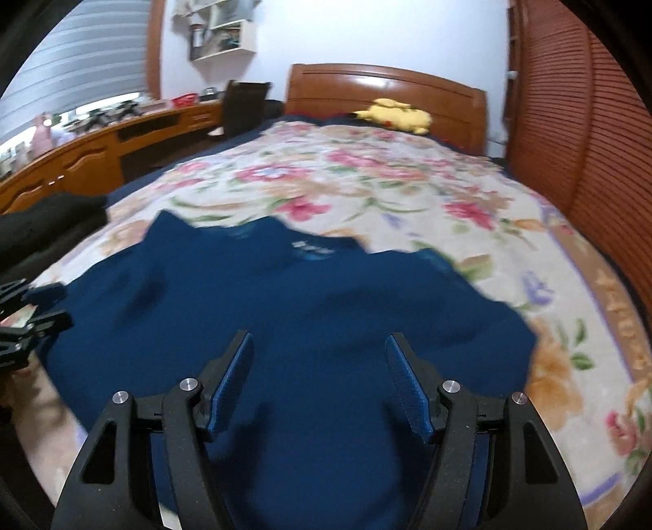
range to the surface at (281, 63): 148.9 cm.
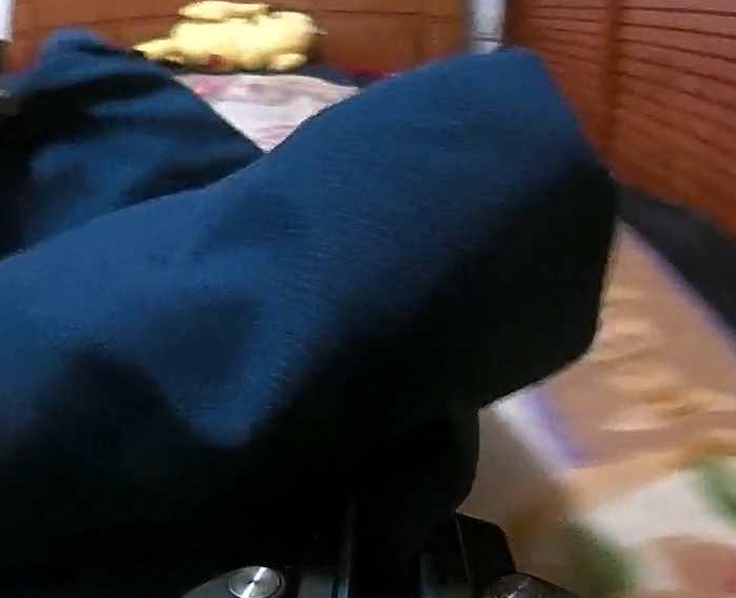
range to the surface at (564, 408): 36.9 cm.
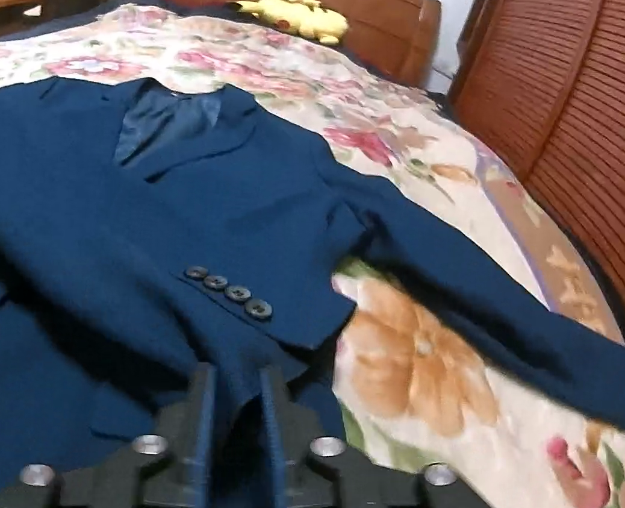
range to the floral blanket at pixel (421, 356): 27.0 cm.
